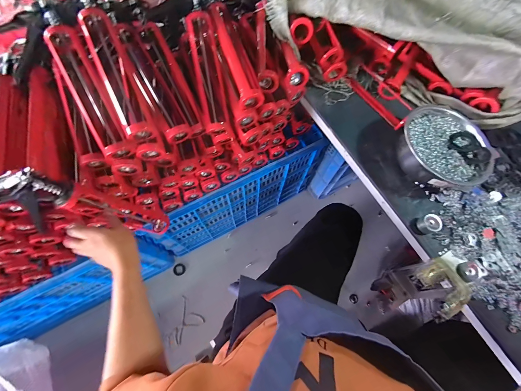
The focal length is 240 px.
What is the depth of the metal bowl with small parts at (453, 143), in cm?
51.6
